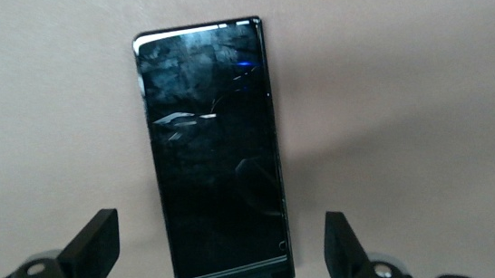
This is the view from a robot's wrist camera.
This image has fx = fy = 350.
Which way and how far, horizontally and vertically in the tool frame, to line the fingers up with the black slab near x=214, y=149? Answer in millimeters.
Aligning the claw with the black slab near x=214, y=149 in the gripper's own frame takes 8 millimeters left and 24 millimeters up.
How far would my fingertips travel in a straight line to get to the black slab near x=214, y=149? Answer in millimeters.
The distance separating the black slab near x=214, y=149 from the fingertips is 44 millimeters.
